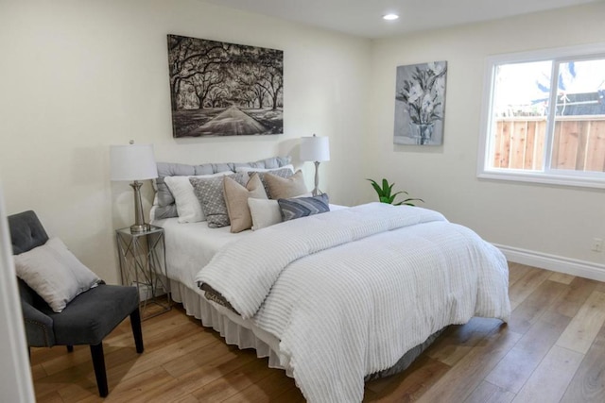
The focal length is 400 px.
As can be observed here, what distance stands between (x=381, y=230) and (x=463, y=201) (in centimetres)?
228

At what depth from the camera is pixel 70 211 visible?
9.75 feet

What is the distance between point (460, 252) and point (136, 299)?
207 cm

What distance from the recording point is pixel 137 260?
336 centimetres

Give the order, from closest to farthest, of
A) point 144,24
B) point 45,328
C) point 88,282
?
point 45,328, point 88,282, point 144,24

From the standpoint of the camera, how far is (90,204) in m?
3.07

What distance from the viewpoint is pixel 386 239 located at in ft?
8.27

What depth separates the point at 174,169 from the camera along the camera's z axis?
11.1 feet

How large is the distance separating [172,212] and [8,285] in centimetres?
301

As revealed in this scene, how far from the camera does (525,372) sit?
239 centimetres

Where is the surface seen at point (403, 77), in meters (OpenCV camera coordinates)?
(1.22, -1.50, 4.89)

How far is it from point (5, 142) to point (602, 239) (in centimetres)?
487

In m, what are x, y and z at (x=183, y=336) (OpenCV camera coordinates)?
(-0.84, 0.95, 2.84)

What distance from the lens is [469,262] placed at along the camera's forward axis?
2.63m

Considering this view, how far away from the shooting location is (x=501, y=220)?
4.31 m

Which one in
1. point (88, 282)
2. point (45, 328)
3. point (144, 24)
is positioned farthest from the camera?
point (144, 24)

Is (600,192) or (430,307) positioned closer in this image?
(430,307)

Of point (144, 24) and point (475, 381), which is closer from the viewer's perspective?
point (475, 381)

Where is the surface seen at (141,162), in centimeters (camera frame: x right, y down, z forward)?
(-115, -28, 287)

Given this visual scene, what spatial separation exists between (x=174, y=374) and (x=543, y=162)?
3.83 m

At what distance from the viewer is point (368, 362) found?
2053mm

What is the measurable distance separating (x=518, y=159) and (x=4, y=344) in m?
4.65
